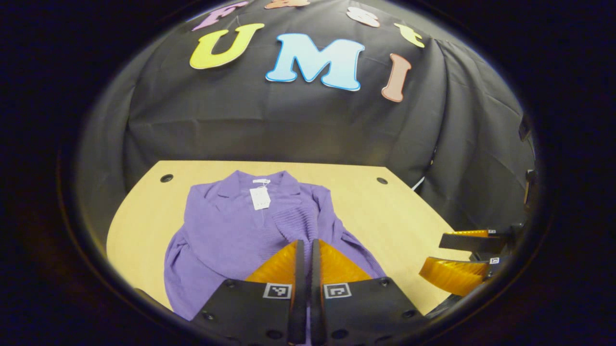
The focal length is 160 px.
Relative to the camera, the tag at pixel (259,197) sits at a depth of 17.4 inches.
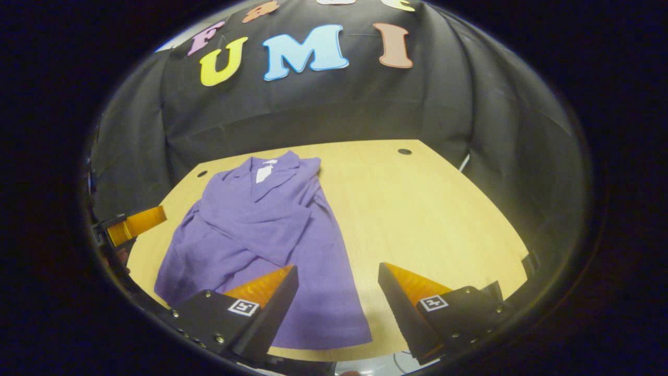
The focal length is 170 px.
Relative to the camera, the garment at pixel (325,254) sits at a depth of 9.7 inches.
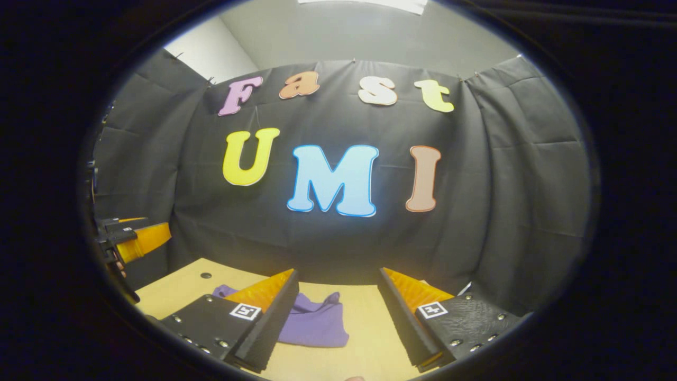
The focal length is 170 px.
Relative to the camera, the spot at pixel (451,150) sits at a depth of 25.0 inches.
